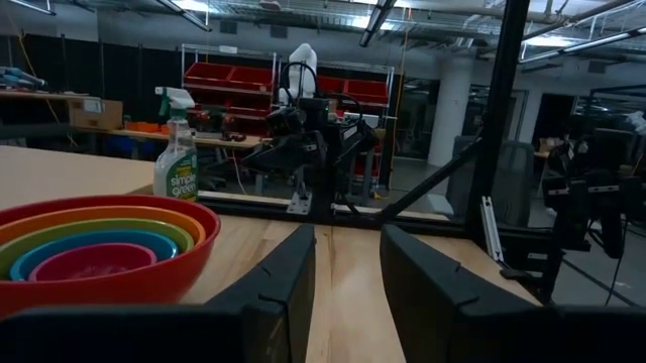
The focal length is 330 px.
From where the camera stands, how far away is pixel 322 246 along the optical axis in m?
0.647

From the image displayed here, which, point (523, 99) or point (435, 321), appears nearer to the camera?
point (435, 321)

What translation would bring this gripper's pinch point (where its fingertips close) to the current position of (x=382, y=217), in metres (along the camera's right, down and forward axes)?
(0.123, 0.057, 0.660)

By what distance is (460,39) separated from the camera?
5.274 meters

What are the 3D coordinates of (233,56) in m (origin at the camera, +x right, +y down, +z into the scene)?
(-1.191, -1.662, 4.227)

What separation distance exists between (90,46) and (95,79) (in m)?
0.453

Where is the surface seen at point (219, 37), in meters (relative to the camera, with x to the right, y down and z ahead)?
(-1.676, -2.331, 5.146)

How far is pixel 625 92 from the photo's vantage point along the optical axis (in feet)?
15.215

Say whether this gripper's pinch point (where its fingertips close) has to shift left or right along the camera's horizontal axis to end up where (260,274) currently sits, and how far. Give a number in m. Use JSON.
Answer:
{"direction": "left", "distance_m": 0.024}

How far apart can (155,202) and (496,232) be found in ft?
2.186

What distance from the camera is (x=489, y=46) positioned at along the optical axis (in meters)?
5.309

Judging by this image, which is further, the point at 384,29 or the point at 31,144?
the point at 384,29

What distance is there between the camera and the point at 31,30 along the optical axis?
4640mm

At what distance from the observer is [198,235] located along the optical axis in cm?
44.2

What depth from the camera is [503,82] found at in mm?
681

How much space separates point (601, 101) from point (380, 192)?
3.732 metres

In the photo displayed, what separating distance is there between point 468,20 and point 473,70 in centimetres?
77.1

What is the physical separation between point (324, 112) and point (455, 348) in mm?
632

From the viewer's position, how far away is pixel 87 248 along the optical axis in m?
0.417

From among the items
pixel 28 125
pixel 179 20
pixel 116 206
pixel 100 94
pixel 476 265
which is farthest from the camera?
pixel 179 20

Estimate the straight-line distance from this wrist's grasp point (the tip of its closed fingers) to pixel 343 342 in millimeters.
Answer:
320

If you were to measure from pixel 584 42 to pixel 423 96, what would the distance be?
227.5 cm

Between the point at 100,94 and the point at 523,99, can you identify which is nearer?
the point at 100,94

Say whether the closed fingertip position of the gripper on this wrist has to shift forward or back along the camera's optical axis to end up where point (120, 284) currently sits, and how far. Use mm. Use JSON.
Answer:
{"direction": "forward", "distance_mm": 192}

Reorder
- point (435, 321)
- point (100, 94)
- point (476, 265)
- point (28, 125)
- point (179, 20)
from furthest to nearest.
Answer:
point (179, 20) → point (100, 94) → point (28, 125) → point (476, 265) → point (435, 321)

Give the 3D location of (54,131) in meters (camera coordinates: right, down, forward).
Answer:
(-2.676, -0.526, 3.185)

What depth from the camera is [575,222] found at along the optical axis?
74.0cm
